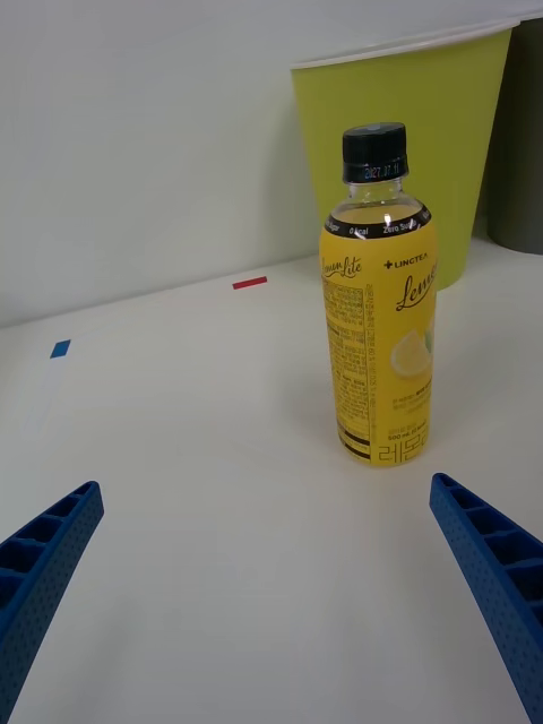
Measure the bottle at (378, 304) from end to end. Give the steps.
Physical size: about 20.7 cm
Edges: (378, 123), (378, 465)
Apparent size = 465 - 123 = 342 px
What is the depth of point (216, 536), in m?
0.283
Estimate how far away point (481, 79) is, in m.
0.364
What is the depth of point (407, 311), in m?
0.233
